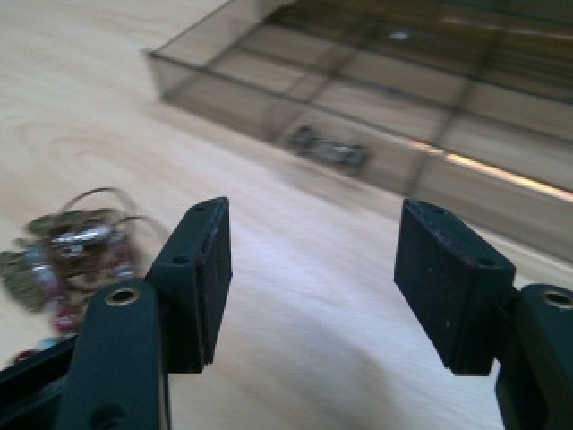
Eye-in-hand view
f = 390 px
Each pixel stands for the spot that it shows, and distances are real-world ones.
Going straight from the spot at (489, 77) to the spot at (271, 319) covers 7.4 inches.
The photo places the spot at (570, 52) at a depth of 9.2 inches.
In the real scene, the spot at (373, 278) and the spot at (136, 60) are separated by 8.7 inches, point to point.
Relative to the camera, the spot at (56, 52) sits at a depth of 11.1 inches.
